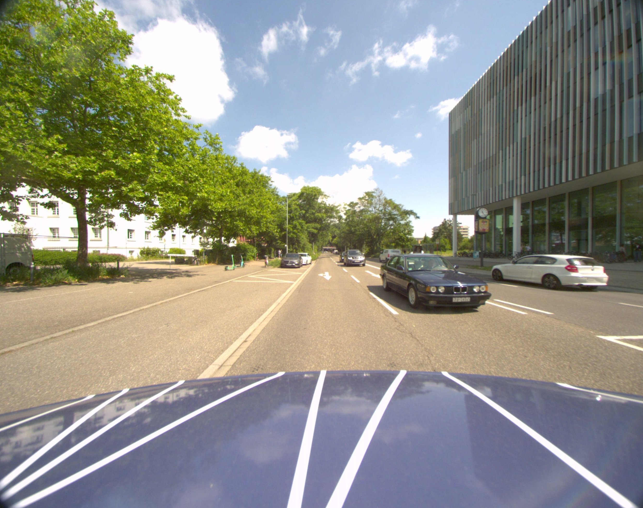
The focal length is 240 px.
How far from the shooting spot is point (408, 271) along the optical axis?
834cm

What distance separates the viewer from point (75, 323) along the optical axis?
5288 millimetres

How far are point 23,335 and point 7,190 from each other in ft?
34.7

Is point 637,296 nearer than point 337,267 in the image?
Yes

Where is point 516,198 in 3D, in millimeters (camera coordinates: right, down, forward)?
(25022, -7060, 29931)

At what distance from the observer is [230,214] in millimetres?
24969

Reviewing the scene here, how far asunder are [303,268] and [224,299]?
1481cm

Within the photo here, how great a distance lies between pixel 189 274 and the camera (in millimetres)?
15411

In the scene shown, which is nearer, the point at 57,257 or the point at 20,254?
the point at 20,254

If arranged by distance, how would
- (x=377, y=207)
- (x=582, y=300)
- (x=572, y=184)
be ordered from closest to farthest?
1. (x=582, y=300)
2. (x=572, y=184)
3. (x=377, y=207)

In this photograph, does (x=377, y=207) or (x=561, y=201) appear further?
(x=377, y=207)

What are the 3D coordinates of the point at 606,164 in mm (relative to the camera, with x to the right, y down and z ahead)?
(24246, -7587, 19819)

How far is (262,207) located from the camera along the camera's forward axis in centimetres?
2321

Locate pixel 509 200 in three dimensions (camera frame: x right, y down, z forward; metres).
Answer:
(25.67, -7.27, 31.89)

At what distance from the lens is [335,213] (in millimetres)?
48599

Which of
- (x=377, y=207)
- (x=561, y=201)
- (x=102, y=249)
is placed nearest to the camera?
(x=102, y=249)

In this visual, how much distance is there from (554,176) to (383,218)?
1337 inches

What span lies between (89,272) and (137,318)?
7.72 metres

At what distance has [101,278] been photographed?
443 inches

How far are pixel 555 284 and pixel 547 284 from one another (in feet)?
1.08

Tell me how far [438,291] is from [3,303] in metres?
12.1

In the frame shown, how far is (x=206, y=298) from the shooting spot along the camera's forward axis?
827cm

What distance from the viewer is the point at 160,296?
8288mm
